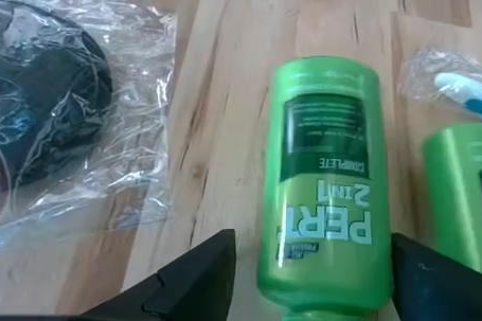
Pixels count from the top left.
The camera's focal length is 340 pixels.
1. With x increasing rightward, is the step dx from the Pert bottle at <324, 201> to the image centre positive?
no
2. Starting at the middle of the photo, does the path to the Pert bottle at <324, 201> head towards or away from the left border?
away from
